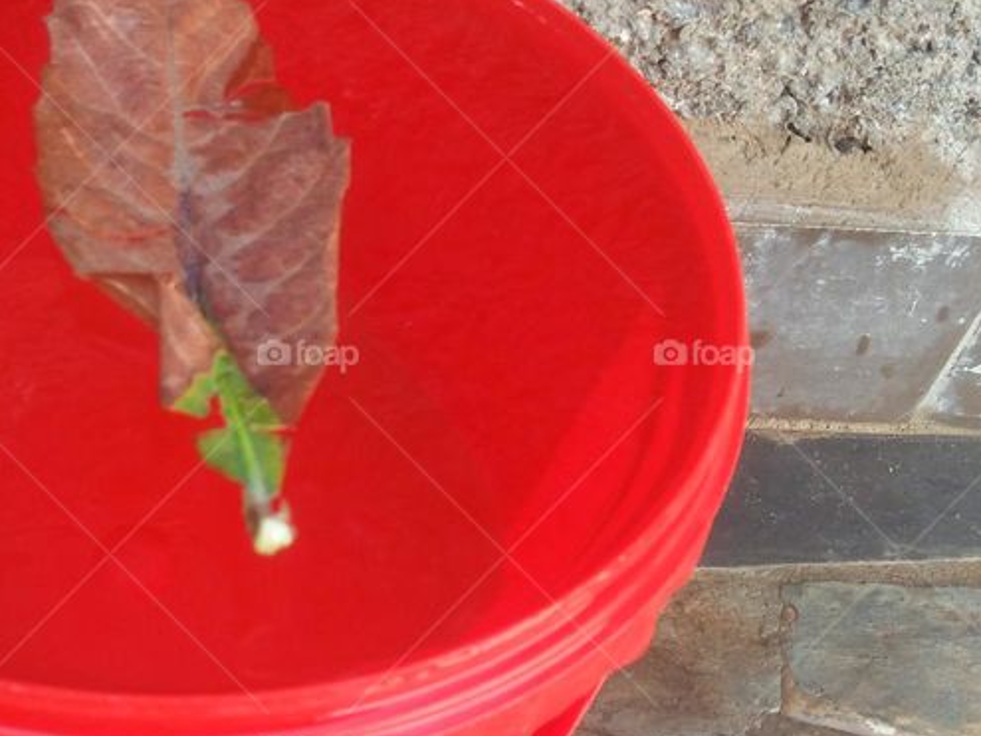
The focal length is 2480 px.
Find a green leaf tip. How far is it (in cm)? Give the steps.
Position in the image: (244, 449)
Edge pixels: (211, 364), (284, 548)
Size in the image = sqrt((284 - 211)^2 + (548 - 364)^2) = 198 px
True size ≈ 4.6 cm
Depth = focal length * true size / size in the image = 2480 * 4.6 / 198 = 57.6 cm
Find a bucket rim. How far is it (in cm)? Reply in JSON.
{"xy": [165, 711], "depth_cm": 53.1}
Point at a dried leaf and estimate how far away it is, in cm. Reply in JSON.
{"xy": [191, 165], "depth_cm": 63.3}
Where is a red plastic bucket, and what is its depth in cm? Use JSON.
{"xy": [36, 477], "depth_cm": 70.6}
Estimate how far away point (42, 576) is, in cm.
68.7
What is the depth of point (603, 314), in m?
0.651
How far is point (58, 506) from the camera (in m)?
0.700
